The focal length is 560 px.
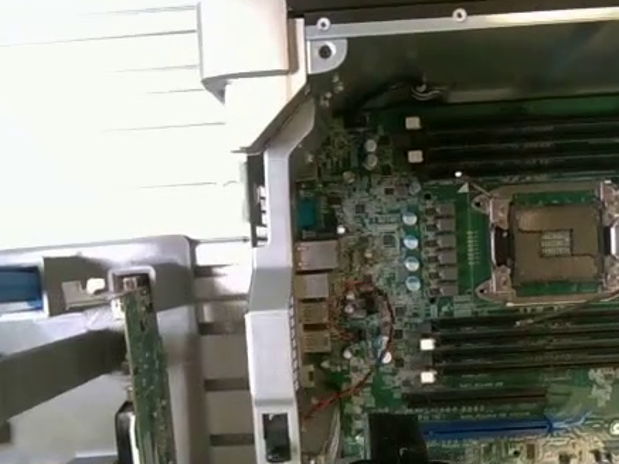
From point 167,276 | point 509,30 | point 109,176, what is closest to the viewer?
point 509,30

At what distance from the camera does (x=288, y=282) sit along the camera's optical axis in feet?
0.72

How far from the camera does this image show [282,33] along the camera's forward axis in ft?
0.69

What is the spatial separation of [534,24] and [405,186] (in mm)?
158

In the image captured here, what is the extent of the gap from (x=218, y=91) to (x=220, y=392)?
0.23 metres

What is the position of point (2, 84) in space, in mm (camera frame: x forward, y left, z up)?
(402, 209, 100)

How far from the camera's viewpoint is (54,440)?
1.265ft

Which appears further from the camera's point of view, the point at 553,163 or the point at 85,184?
the point at 85,184

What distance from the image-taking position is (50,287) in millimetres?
350

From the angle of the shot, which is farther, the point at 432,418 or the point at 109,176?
the point at 109,176

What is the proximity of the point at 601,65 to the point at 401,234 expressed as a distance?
146mm

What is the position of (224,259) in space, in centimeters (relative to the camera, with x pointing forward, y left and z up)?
(38.6, 5.8, -1.9)

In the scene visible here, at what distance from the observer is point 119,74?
15.47 inches

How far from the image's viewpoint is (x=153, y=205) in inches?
15.45

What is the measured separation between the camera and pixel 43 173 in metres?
0.40

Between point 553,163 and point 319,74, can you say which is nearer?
point 319,74

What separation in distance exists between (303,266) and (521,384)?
16.0 cm

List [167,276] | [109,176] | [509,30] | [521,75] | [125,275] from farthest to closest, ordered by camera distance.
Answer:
1. [109,176]
2. [167,276]
3. [125,275]
4. [521,75]
5. [509,30]

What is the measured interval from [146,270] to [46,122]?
0.14 m

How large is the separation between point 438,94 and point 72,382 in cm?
27.9

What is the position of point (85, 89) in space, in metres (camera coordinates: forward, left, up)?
(0.396, 0.151, 0.096)

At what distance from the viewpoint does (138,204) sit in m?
0.39

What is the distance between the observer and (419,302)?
13.84 inches
